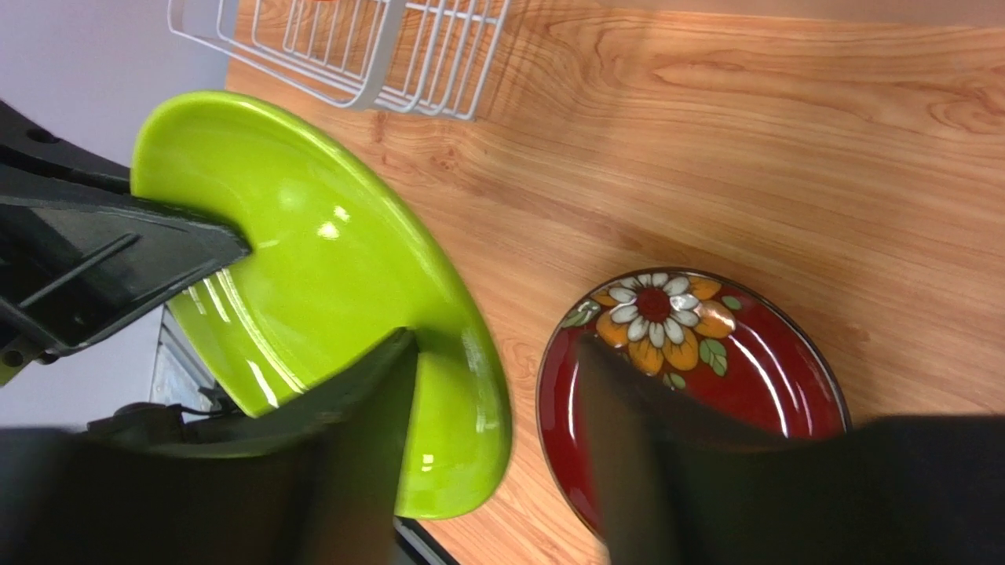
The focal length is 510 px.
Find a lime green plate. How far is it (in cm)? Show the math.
Position in the image: (347, 275)
Edges: (162, 105), (480, 503)
Size in pixels = sqrt((480 - 162)^2 + (503 - 105)^2) = 509 px
Physical size: about 14.7 cm
Depth = focal length * physical size / size in pixels = 510 * 14.7 / 509 = 14.7 cm
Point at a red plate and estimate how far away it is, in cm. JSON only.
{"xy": [699, 332], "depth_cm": 25.5}
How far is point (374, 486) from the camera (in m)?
0.094
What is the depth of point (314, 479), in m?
0.065
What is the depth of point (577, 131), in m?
0.311
